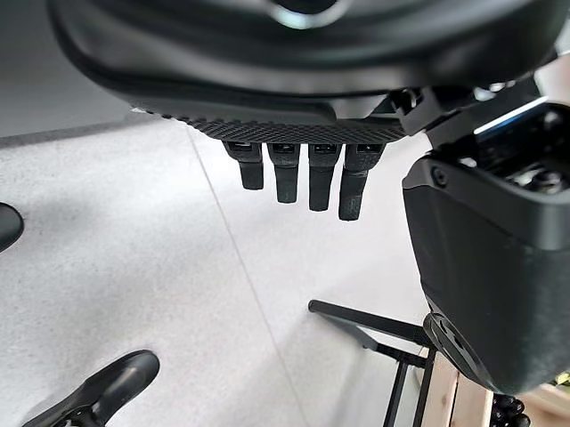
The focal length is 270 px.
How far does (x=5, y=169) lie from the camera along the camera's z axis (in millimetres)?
370

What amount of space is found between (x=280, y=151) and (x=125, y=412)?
1.727ft

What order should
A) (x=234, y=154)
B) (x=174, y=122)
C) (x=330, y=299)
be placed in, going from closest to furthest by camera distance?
1. (x=234, y=154)
2. (x=174, y=122)
3. (x=330, y=299)

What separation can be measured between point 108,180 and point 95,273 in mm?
150

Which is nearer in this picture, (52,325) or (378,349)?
(52,325)

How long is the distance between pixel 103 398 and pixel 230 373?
0.21 meters

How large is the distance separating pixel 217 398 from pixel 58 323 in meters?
0.30

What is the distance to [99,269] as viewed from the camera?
426 mm

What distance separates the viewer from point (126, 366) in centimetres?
42.7

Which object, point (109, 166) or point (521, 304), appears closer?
point (521, 304)

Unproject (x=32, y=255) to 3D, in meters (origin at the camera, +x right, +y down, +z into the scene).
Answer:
(-0.381, 0.045, 0.381)

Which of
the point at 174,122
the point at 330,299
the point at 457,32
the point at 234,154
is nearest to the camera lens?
the point at 457,32

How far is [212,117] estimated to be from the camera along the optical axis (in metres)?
0.06

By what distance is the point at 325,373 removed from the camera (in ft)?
2.31

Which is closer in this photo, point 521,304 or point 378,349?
point 521,304

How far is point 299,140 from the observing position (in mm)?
90

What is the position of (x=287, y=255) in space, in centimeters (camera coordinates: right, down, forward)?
(-3.2, 7.5, 64.4)

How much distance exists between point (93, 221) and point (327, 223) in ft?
1.69

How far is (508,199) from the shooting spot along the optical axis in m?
0.05

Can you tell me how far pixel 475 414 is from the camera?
1.143 ft

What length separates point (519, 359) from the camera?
60 mm

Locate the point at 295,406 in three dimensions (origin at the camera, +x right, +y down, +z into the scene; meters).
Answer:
(-0.013, 0.418, 0.626)
